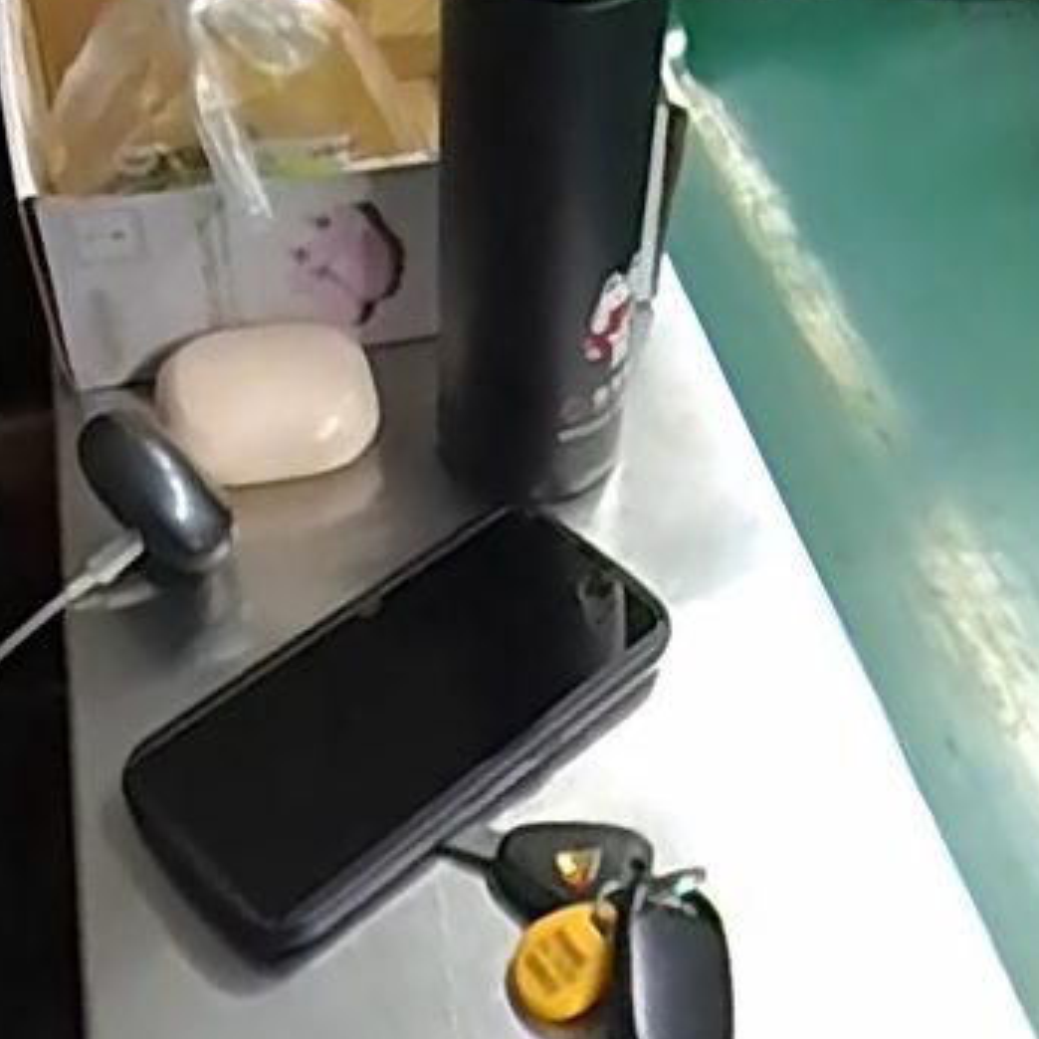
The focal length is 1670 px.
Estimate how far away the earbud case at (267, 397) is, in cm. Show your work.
Edge pixels: (154, 407), (380, 407)
Actual size ≈ 7.8 cm
Apparent size = 380 - 154 = 226 px
Depth = focal length · actual size / apparent size = 1670 · 7.8 / 226 = 57.6 cm
